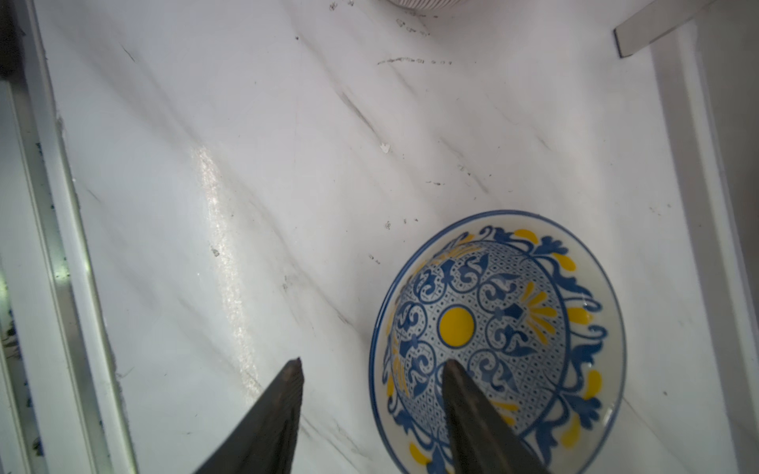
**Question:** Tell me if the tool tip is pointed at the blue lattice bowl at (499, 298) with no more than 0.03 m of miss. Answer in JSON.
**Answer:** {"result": false}

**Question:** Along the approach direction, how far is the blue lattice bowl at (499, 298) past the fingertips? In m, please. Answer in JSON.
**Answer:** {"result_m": 0.06}

